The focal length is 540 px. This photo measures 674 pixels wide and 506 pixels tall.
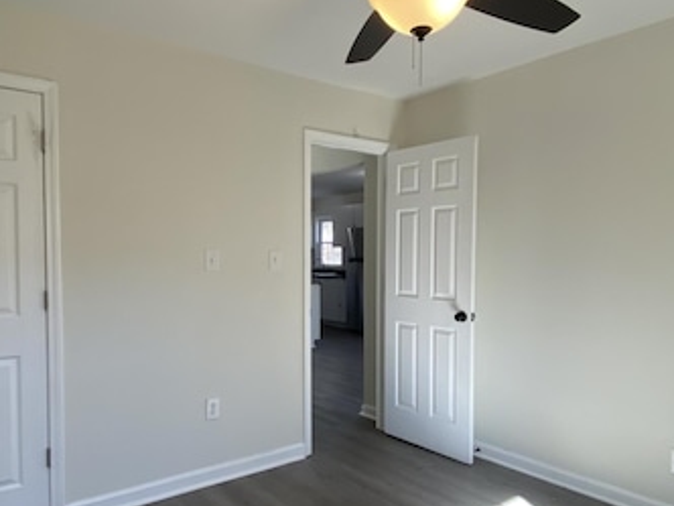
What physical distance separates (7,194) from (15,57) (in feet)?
2.02

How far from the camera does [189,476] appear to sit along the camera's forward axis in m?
2.86

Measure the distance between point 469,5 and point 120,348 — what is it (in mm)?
2168

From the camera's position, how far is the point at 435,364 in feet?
11.5

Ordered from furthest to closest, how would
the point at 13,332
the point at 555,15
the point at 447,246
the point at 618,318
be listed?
1. the point at 447,246
2. the point at 618,318
3. the point at 13,332
4. the point at 555,15

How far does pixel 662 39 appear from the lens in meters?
2.69

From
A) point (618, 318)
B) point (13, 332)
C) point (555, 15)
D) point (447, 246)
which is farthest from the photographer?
point (447, 246)

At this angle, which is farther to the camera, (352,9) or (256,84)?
(256,84)

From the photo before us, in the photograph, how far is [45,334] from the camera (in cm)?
242

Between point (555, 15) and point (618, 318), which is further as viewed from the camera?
point (618, 318)

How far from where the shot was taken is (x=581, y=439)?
2965 mm

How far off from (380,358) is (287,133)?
178 cm

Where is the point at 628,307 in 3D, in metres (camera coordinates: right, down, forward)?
(1.48, 0.29, 2.81)

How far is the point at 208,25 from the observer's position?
2595 millimetres

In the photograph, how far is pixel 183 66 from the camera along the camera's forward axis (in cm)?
286

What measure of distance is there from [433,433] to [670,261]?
1.72 meters

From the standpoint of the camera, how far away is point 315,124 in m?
3.45

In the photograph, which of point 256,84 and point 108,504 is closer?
point 108,504

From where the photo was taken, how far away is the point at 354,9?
8.00 ft

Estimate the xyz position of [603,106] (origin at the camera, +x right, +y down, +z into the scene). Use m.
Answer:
(1.38, -0.76, 2.91)

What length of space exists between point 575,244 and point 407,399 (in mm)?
1496

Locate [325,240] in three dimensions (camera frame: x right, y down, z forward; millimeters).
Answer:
(-231, -194, 9456)

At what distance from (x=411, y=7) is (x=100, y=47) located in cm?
176
